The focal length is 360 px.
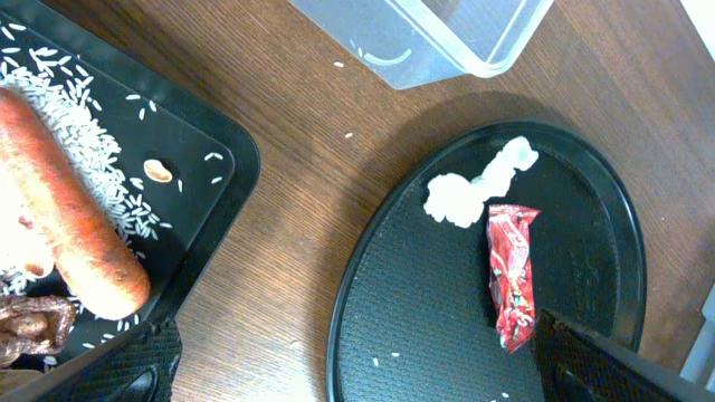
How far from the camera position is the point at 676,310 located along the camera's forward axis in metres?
0.46

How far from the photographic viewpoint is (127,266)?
0.19 meters

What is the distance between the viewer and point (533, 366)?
355mm

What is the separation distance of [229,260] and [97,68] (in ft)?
0.43

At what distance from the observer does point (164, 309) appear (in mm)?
212

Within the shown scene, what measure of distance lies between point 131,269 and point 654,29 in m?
0.55

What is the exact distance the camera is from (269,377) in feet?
0.83

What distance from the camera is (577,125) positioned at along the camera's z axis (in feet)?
1.19

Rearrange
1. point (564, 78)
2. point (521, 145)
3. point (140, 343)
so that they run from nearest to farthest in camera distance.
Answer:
point (140, 343), point (521, 145), point (564, 78)

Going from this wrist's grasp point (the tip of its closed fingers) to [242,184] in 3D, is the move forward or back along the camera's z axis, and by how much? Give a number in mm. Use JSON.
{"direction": "forward", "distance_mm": 121}

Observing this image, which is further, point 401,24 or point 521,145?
point 521,145

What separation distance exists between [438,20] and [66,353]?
26.6cm

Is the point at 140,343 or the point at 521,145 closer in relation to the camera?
the point at 140,343

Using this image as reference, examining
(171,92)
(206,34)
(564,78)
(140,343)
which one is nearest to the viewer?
(140,343)

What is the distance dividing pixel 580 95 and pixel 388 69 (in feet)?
0.76

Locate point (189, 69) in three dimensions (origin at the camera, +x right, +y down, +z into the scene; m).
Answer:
(-0.103, -0.080, 0.218)

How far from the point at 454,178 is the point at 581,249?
185mm

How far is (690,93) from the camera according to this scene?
44.0cm

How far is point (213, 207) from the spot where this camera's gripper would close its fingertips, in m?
0.16

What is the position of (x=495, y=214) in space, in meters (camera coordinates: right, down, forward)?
(0.118, 0.011, 0.314)

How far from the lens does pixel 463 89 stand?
0.991 feet

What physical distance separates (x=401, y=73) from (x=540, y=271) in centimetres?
23.8

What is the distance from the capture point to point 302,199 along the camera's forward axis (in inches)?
9.95

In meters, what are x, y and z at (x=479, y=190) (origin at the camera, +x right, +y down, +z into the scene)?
(0.101, -0.010, 0.303)

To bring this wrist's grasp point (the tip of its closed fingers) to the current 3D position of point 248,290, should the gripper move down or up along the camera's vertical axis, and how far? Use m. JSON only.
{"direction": "down", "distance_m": 0.026}

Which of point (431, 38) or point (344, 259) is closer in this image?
point (431, 38)

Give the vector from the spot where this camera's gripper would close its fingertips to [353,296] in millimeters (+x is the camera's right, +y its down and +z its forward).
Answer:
(-3, 36, 173)
